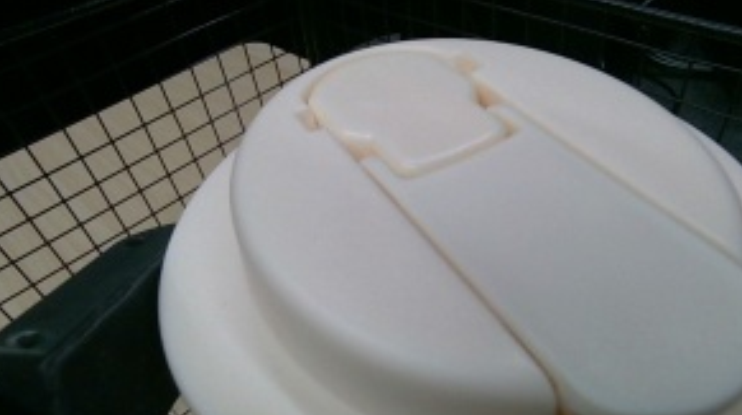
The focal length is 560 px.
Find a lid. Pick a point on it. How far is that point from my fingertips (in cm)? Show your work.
Where the fingertips would meet: at (443, 235), depth ≈ 11.2 cm
Lid: at (493, 227), depth ≈ 6.2 cm
Forward = object depth - fingertip depth = 6.2 - 11.2 = -5.0 cm
Right of the fingertips ≈ 0.2 cm
Down from the fingertips ≈ -0.4 cm
Straight-line distance = √(forward² + right² + down²) = √((-5.0)² + 0.2² + (-0.4)²) = 5.0 cm
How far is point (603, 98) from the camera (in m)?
0.08
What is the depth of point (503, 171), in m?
0.07
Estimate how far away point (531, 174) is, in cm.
6.8
